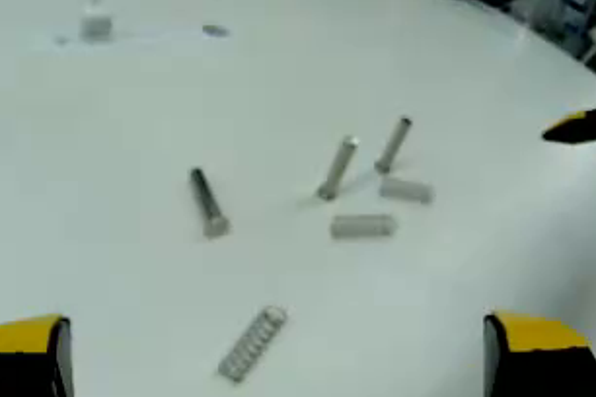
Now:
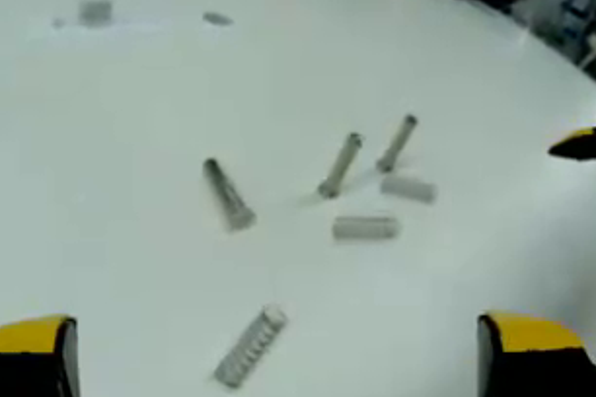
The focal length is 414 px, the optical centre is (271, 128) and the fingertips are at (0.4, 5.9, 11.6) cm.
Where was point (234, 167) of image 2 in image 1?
[217, 177]
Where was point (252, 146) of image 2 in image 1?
[246, 156]
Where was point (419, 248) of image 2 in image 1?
[417, 246]
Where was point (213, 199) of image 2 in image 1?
[197, 208]
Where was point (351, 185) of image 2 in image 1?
[349, 188]
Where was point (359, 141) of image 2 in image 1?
[353, 145]
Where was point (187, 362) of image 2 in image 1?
[190, 361]
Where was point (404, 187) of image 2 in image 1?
[401, 189]
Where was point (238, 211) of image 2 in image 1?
[214, 219]
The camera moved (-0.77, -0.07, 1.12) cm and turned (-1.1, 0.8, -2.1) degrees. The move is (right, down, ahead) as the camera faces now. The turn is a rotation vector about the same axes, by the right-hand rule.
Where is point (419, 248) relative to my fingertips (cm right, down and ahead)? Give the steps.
Match in image 1: (417, 246)
Lens distortion: too large to triangulate
Depth ~ 30.2 cm
Right of the camera ~ 11.7 cm
Down from the camera ~ 9.5 cm
Offset = (right, down, depth) - fingertips = (11.7, 9.5, 30.2) - (0.4, 5.9, 11.6) = (11.3, 3.6, 18.6) cm
Between the fingers? no
